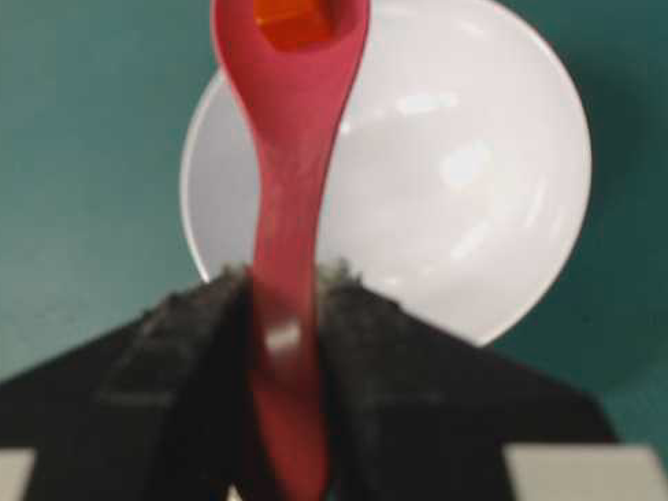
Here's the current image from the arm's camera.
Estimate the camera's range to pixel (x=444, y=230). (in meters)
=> 0.370 m.
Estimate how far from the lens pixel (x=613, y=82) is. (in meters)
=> About 0.384 m from the camera.
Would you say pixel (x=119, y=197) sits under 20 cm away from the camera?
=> Nope.
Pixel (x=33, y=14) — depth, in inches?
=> I'd estimate 18.5 in.
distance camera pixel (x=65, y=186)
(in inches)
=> Depth: 17.2 in.
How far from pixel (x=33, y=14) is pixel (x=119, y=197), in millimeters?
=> The distance is about 124 mm.
